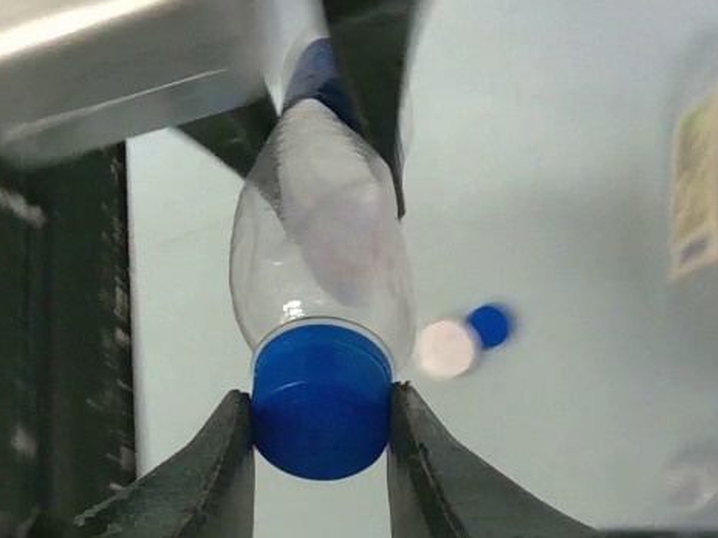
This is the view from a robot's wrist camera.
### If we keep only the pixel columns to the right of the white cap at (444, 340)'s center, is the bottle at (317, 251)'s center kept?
no

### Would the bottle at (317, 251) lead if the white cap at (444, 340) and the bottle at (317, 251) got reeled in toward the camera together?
yes

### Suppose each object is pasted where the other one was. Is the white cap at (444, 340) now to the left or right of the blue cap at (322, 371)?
left

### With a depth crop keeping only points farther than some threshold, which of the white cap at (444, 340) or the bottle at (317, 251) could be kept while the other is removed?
the white cap

